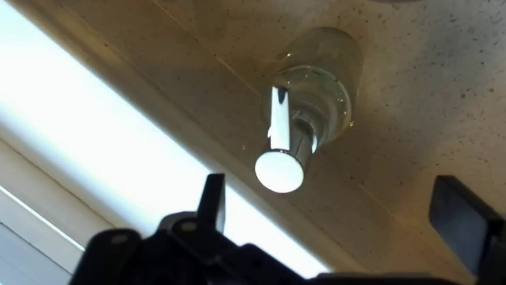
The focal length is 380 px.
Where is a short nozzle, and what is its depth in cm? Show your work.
Pixel: (280, 118)
Edges: (278, 87), (278, 149)
Size in the image = 149 - 87 = 62 px
Real size: about 3.3 cm
Depth = focal length * real size / size in the image = 380 * 3.3 / 62 = 20.2 cm
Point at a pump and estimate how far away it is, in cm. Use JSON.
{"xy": [280, 172], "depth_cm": 20.8}
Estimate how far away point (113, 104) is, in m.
0.25
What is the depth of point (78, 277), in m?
0.09
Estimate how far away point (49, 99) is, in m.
0.26
